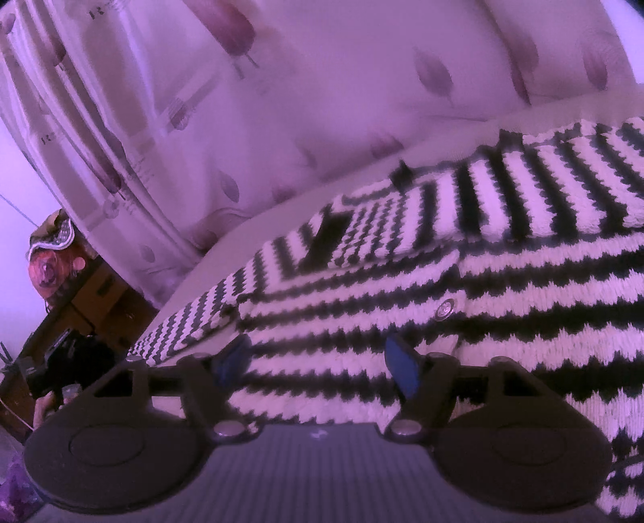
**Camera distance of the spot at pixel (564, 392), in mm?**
91

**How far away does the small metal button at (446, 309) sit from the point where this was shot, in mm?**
169

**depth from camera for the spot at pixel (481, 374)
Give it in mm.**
77

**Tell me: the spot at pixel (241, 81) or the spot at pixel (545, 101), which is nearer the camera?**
spot at pixel (545, 101)

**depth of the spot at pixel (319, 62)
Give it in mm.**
416

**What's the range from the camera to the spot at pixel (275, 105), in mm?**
487

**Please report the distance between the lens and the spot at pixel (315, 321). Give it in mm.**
240

